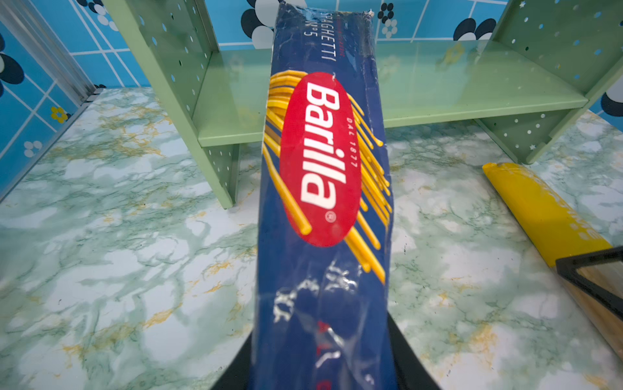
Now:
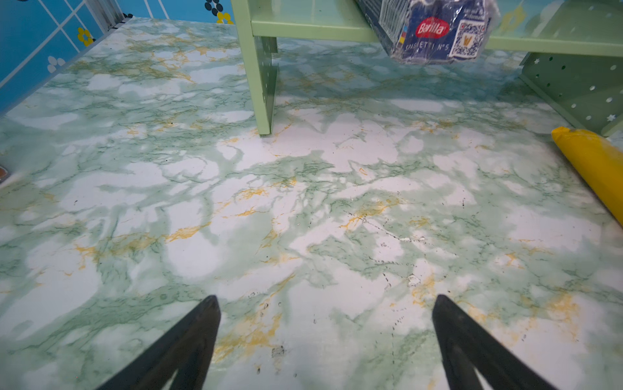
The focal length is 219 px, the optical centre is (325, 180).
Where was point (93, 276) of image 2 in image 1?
[80, 374]
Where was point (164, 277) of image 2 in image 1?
[143, 364]
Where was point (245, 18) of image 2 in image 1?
[190, 136]
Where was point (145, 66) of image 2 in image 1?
[117, 145]
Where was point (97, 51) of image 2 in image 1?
[71, 134]
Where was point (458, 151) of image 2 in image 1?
[403, 195]
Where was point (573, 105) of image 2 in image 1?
[505, 134]
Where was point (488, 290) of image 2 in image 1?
[422, 332]
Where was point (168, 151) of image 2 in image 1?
[142, 235]
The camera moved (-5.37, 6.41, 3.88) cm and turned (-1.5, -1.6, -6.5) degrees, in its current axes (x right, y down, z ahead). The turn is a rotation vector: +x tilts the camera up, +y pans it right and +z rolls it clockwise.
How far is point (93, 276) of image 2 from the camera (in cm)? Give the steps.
Match in image 1: (80, 374)
Lens distortion: small, but non-square pixels can throw off triangulation
Depth ~ 17.4 cm
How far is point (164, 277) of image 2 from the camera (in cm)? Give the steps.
Match in image 1: (143, 364)
Lens distortion: small, but non-square pixels can throw off triangulation
Depth ~ 17.9 cm
